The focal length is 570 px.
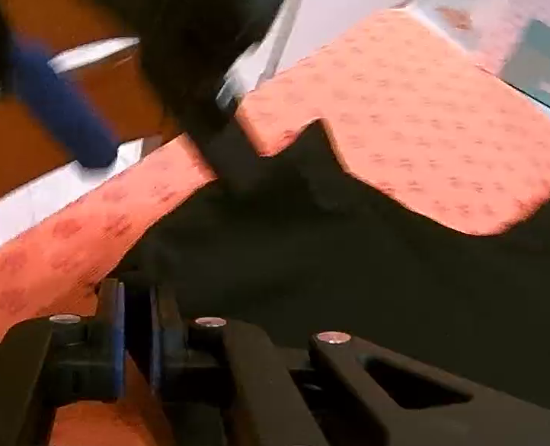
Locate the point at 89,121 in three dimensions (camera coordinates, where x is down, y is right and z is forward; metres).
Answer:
(-0.035, -0.063, 0.185)

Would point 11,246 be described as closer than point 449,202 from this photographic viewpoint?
Yes

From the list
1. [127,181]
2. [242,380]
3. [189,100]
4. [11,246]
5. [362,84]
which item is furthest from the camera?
[362,84]

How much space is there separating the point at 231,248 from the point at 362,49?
0.229m

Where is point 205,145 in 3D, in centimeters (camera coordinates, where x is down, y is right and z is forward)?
(-2.0, -1.8, 14.8)

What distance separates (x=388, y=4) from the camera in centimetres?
121.7

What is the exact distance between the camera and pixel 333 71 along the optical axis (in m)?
0.375

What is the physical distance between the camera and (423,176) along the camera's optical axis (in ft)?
1.117

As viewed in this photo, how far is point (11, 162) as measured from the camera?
45.7cm

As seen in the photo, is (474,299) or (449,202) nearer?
(474,299)

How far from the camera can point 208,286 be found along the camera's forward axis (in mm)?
229

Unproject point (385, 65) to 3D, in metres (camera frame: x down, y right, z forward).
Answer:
(-0.111, 0.084, 0.401)

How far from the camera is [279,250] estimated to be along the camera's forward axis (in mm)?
254

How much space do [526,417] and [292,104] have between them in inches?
11.37

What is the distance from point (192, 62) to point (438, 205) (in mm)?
236

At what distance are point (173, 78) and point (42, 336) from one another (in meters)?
0.071

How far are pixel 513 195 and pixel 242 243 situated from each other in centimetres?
21.1

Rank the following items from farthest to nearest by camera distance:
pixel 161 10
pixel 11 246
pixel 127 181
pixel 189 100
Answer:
pixel 127 181
pixel 11 246
pixel 189 100
pixel 161 10

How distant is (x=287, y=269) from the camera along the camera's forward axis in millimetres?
251

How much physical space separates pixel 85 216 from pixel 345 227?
12.3cm

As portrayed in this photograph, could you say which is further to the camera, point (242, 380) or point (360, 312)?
point (360, 312)

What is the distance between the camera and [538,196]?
0.371 m

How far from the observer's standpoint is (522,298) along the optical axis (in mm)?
289
